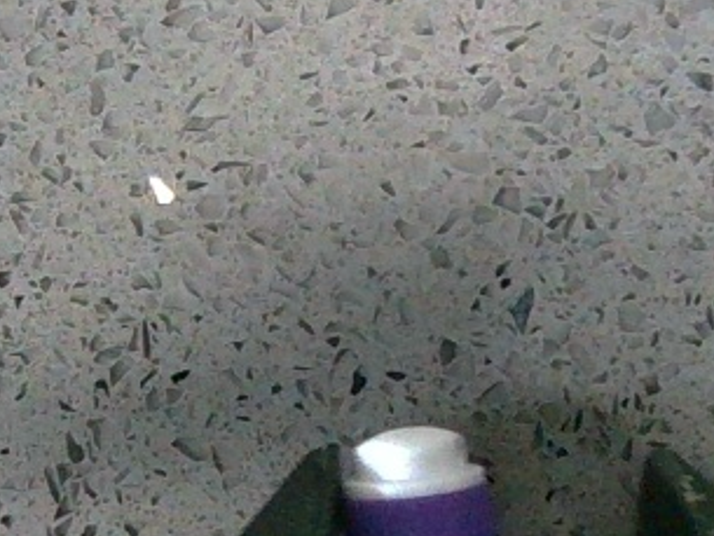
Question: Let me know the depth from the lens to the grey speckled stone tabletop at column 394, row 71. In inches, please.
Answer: 4.4 inches

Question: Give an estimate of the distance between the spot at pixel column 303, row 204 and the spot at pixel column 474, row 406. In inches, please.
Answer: 1.2 inches

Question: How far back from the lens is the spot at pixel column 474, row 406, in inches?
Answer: 4.2 inches

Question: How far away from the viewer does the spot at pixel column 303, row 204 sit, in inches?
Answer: 4.4 inches

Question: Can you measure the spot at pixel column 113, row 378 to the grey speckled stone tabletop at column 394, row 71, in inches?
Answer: 1.9 inches

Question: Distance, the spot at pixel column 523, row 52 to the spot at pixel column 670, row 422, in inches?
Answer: 1.8 inches

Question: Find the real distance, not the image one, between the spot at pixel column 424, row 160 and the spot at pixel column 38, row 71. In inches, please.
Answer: 1.9 inches

